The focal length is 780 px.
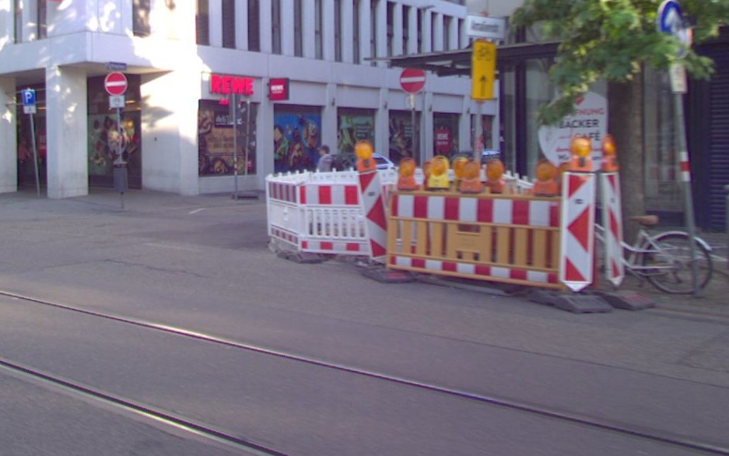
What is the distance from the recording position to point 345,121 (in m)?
31.3

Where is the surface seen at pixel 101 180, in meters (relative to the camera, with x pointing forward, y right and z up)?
(25.98, -9.12, 1.53)

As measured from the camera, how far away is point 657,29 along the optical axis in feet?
28.6

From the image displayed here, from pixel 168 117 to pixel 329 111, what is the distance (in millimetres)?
7861

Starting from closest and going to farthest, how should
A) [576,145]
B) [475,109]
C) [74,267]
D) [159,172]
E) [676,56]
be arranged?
[676,56]
[74,267]
[576,145]
[159,172]
[475,109]

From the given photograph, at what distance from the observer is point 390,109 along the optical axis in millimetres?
33529

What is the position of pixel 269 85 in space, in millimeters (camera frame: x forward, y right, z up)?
(26438, -3277, 4790)

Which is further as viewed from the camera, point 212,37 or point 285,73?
point 285,73

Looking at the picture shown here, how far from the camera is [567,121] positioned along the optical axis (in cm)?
1393

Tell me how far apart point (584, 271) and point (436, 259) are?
1.68m

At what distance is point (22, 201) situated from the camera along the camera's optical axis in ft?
71.4

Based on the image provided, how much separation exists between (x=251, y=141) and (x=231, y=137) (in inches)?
102

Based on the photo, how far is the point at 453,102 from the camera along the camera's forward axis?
38.1 meters

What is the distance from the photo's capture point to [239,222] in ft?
52.9

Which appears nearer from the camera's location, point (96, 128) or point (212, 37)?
point (212, 37)

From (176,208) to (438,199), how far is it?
43.9 feet

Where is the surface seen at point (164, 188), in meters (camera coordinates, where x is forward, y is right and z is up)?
(23.85, -6.29, 1.17)

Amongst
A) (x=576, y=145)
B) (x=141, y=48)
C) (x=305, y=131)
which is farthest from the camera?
(x=305, y=131)

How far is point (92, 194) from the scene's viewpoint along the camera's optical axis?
928 inches

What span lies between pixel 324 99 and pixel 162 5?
866 centimetres

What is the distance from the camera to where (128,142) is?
985 inches

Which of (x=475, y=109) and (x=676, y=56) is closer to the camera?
(x=676, y=56)

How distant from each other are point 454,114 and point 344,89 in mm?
9179
